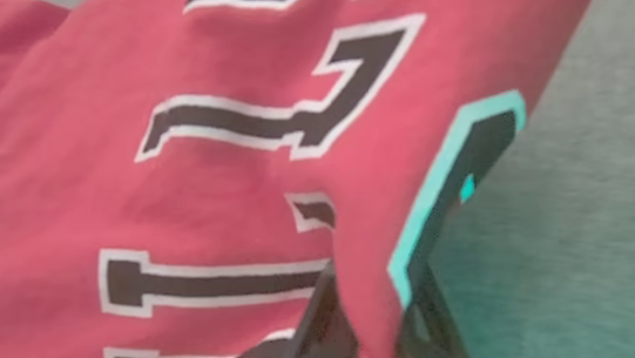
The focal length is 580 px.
Q: how far between the jersey located at (x=86, y=166) and the point at (x=634, y=156)
I need it in millimetres. No need to be exact. Reply in plain English.
A: roughly 124 millimeters
Q: How far is the point at (x=75, y=251) from the point at (x=585, y=71), in millimetres? No need to be exact. Reply in plain English.
A: That's roughly 126 millimeters.
Q: What's the distance to the jersey located at (x=86, y=166) from the camera position, in millimetres? No need to be exact. Reply in plain English.
A: 136 millimeters from the camera.
Q: Work out how far the point at (x=176, y=244) is from the camera's viewpoint. I need it in millimetres. No need to be exact. Reply in plain English.
A: Depth: 117 millimeters.
Q: Estimate how far from the lens the point at (x=75, y=251) is. I need it in millimetres. No need to be exact. Reply in plain English.
A: The camera is 125 millimeters from the point at (x=75, y=251).
Q: please estimate depth for the point at (x=259, y=227)
I need it in millimetres. No need to be exact. Reply in plain English.
A: Estimated at 115 millimeters.
